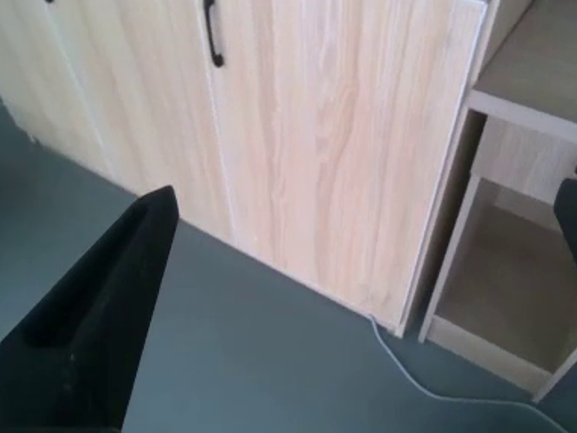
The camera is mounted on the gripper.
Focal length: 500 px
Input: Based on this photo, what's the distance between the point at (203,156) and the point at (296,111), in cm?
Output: 28.9
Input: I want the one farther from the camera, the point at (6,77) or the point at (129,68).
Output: point at (6,77)
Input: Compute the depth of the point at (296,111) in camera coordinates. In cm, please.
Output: 78.8
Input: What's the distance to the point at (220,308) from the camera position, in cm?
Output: 116.3
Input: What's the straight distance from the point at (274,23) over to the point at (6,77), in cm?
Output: 89.3
